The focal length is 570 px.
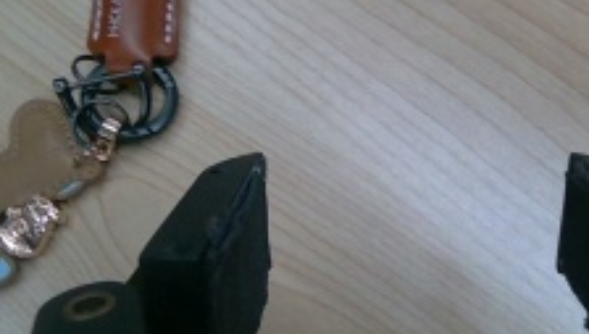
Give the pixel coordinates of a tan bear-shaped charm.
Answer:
(9,190)

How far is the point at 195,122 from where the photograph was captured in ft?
0.591

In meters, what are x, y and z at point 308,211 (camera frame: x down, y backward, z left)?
(0.013, -0.168, -0.005)

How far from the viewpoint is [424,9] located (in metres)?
0.179

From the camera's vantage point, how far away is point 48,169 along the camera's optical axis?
0.178 m

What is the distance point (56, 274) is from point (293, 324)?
7.0cm

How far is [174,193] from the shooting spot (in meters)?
0.175

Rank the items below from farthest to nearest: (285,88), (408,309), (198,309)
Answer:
(285,88) > (408,309) > (198,309)

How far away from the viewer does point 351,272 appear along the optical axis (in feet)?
0.531

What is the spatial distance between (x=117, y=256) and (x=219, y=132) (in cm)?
4.6

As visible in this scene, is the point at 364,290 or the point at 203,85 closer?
the point at 364,290

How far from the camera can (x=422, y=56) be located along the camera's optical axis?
175mm

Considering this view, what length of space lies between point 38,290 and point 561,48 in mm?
172

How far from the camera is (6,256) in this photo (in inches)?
6.78

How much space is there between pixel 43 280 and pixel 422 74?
12.6 cm

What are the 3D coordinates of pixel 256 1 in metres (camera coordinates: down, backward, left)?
(-0.054, -0.188, 0.012)

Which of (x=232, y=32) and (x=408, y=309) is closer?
(x=408, y=309)

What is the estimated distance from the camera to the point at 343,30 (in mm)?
181
